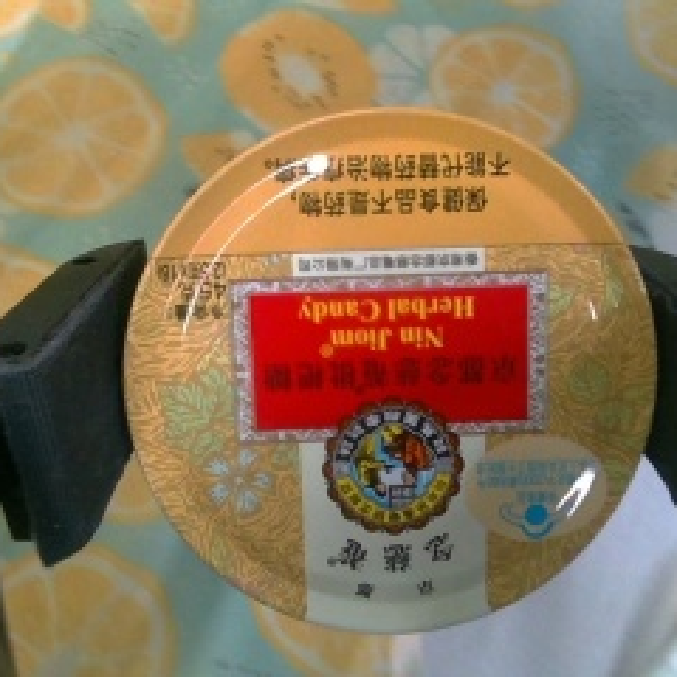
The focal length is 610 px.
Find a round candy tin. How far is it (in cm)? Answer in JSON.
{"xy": [387, 370], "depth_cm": 7.6}
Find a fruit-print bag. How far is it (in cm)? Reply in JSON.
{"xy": [60, 133], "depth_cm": 17.1}
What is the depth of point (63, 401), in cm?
7.3
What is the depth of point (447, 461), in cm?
7.7
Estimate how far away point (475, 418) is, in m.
0.077
